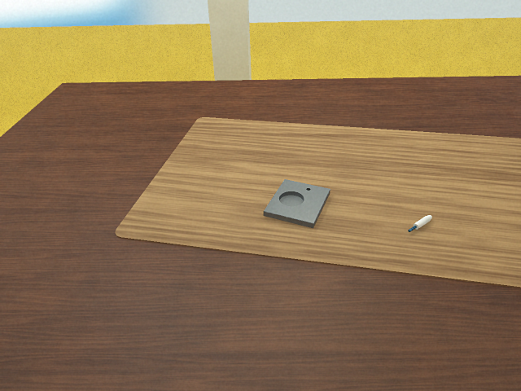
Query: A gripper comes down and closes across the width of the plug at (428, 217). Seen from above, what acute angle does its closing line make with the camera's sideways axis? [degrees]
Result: 54°
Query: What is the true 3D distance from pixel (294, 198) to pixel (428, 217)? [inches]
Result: 7.0 inches
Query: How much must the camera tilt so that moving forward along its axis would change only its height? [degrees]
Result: 54°
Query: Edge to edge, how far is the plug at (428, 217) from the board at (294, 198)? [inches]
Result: 4.4 inches
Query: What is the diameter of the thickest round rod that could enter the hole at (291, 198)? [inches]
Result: 1.4 inches
